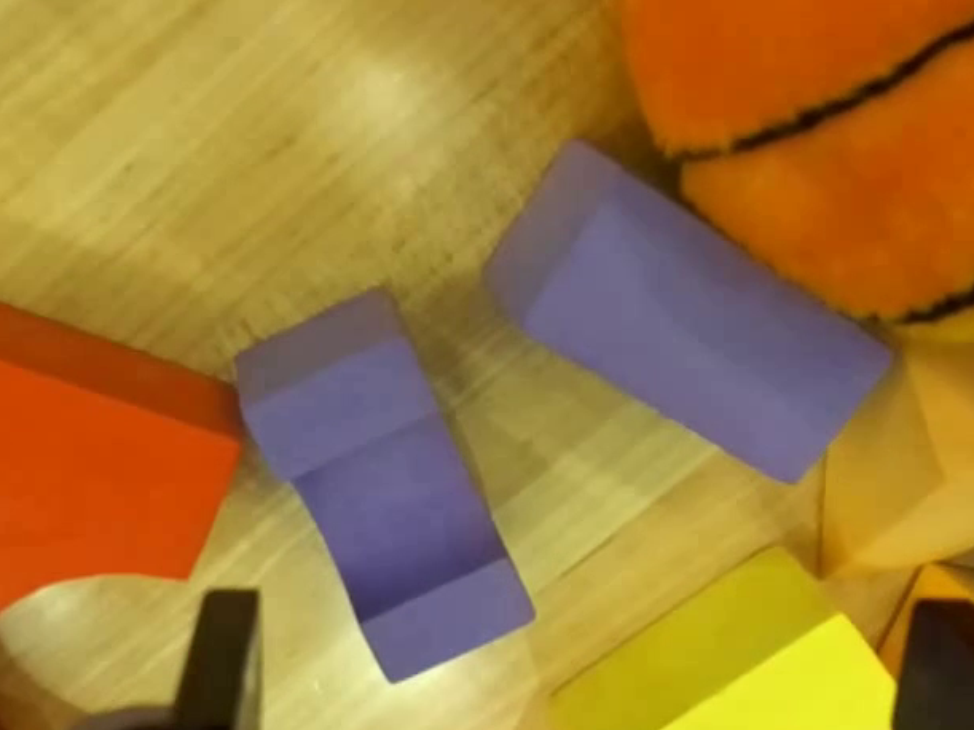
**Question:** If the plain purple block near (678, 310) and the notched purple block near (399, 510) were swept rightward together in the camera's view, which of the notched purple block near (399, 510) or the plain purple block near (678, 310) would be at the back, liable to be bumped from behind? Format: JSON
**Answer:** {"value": "the notched purple block"}

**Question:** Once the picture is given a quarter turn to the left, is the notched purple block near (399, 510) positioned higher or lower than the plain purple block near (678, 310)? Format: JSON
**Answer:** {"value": "lower"}

